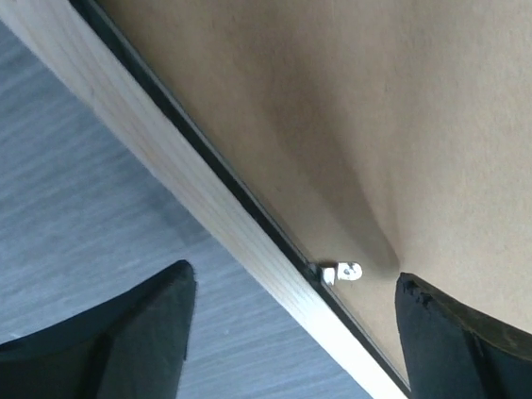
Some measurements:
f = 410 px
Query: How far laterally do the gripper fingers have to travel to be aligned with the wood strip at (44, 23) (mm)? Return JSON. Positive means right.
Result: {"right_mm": -55}
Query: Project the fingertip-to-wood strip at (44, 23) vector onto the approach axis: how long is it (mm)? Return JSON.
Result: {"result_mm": 12}
